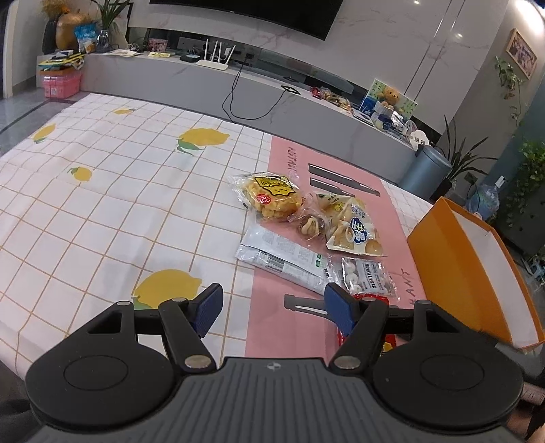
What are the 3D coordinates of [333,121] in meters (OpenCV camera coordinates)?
(0.369, -0.648, 1.431)

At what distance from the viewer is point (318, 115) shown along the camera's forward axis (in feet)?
4.650

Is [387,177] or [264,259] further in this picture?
[387,177]

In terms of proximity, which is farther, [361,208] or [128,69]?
[128,69]

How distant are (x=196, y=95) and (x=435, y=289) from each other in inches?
60.61

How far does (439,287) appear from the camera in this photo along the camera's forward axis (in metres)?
0.329

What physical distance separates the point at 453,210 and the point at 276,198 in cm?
33.6

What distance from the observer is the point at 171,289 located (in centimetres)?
23.3

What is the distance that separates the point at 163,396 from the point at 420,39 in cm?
200.1

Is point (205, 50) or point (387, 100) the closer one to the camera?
point (205, 50)

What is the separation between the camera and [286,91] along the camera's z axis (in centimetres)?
133.2

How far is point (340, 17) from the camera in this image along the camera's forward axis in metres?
1.149

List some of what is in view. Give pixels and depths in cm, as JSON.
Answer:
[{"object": "desk", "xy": [102, 190], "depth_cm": 28.2}]

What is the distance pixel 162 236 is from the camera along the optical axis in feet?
0.892

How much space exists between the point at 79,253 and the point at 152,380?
24.5 centimetres

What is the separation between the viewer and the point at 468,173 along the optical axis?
5.944 ft

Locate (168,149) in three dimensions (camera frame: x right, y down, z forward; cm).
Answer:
(-17.8, -13.2, 39.1)

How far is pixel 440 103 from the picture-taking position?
1440mm
